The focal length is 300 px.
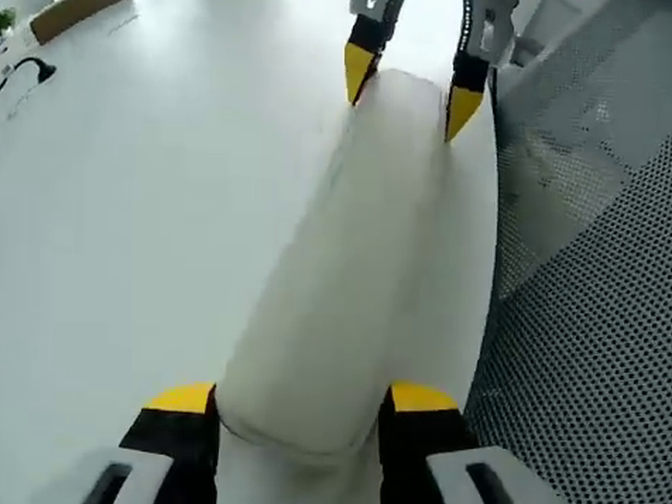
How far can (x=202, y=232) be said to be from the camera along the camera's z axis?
0.152 metres

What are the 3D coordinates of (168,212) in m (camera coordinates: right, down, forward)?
(-0.097, -0.023, 0.154)

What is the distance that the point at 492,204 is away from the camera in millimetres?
183

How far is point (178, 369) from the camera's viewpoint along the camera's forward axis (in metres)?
0.118

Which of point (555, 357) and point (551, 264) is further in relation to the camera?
point (551, 264)

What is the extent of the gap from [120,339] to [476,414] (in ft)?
0.623

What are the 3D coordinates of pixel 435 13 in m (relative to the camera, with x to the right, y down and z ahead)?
(0.191, -0.430, 0.392)

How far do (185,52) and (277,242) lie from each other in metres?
0.271

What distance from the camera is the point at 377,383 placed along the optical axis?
9.5 cm

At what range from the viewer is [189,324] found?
129 millimetres

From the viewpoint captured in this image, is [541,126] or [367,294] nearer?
[367,294]

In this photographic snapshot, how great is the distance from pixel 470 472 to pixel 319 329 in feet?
0.213

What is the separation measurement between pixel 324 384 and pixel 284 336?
0.021 m

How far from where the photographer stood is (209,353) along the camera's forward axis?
0.407 ft

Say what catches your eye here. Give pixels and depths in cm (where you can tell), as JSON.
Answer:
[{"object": "grey mesh chair", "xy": [619, 302]}, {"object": "white table", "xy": [110, 189], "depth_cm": 15.8}, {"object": "long white cutlery case", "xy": [343, 260], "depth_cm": 10.9}]

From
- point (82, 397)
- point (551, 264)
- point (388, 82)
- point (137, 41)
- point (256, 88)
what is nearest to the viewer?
point (82, 397)

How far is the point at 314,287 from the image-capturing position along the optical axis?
4.07 inches

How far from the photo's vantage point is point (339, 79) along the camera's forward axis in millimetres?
230
